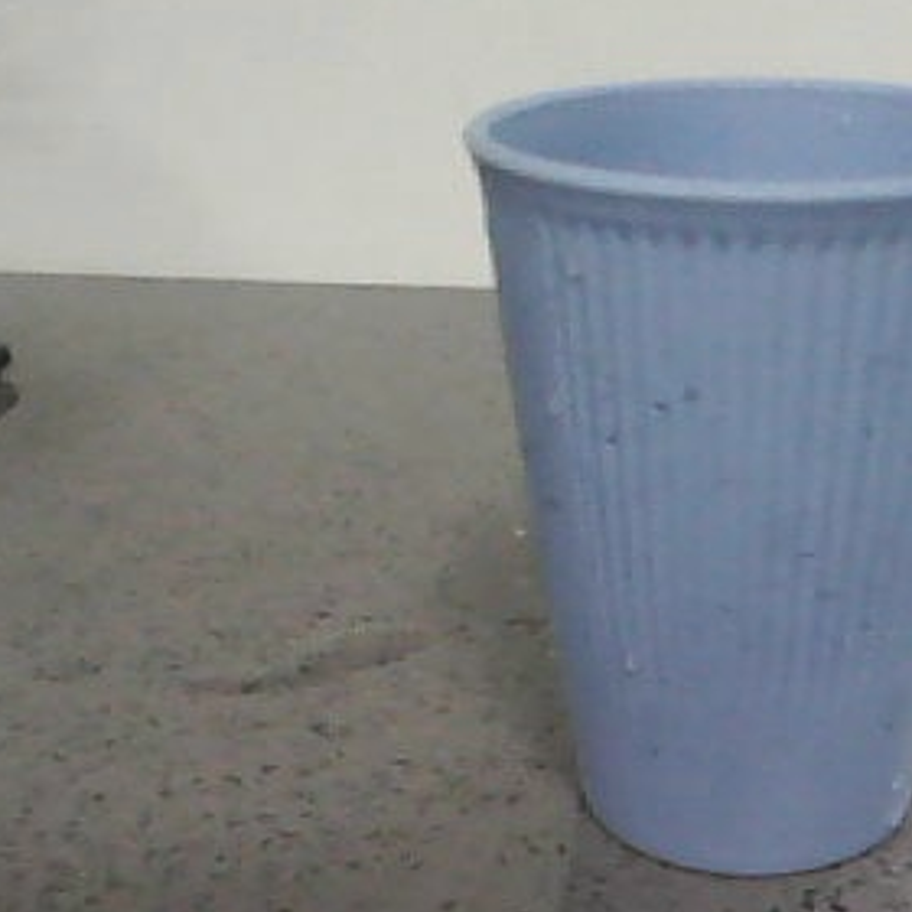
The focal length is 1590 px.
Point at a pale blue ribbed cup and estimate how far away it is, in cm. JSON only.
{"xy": [763, 470], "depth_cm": 20.8}
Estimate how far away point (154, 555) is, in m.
0.360
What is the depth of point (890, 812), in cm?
25.6
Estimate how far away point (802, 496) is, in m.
0.211
